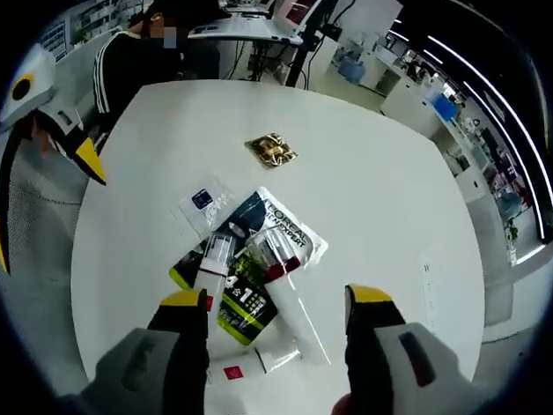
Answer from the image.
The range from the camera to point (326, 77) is 2292 mm.
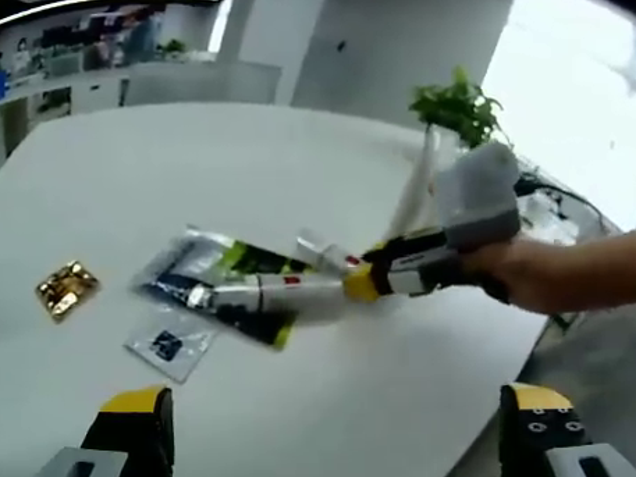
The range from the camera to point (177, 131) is 620 mm.
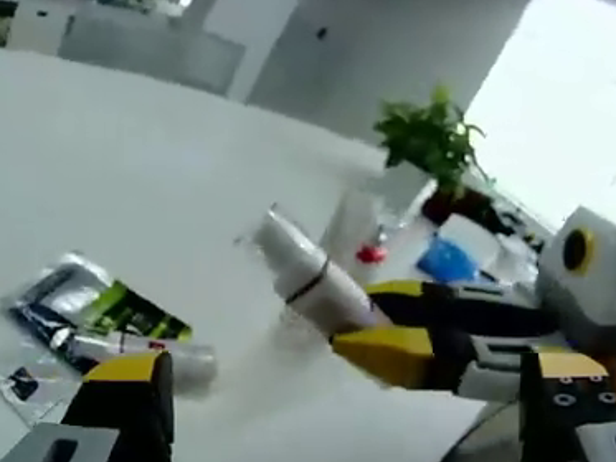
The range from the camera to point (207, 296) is 374 mm.
